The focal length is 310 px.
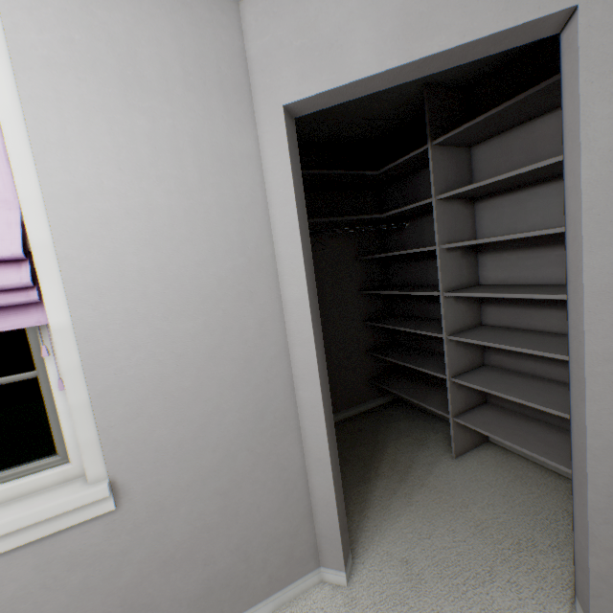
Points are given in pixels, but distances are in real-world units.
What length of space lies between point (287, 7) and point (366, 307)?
7.50ft

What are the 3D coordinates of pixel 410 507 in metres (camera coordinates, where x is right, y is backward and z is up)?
(0.62, -1.83, -1.20)

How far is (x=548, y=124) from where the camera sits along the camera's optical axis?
167 centimetres

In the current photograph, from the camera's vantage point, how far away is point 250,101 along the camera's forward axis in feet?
3.92

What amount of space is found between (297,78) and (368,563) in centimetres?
218

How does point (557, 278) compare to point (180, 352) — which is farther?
point (557, 278)

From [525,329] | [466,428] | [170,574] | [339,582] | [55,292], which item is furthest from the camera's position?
[466,428]

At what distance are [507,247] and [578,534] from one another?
1513 mm

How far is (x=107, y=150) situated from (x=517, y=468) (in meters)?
2.77

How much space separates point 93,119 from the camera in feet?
3.25

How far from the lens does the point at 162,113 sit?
107 cm

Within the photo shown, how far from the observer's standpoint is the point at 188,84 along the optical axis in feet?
3.61

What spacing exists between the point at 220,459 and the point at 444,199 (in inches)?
77.6

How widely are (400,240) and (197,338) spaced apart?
7.24ft

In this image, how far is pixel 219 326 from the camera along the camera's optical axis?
120 centimetres

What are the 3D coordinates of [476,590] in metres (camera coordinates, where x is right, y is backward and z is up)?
(0.74, -1.34, -1.24)

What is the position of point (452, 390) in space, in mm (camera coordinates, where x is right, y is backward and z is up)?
(1020, -2141, -585)

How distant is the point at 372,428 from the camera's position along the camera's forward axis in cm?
272

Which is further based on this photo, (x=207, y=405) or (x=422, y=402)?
(x=422, y=402)

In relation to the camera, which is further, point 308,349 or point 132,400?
point 308,349

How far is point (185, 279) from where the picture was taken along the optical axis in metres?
1.13

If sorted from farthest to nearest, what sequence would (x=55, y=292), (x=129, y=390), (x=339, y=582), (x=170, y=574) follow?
(x=339, y=582) > (x=170, y=574) > (x=129, y=390) > (x=55, y=292)

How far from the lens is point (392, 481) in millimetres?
2055
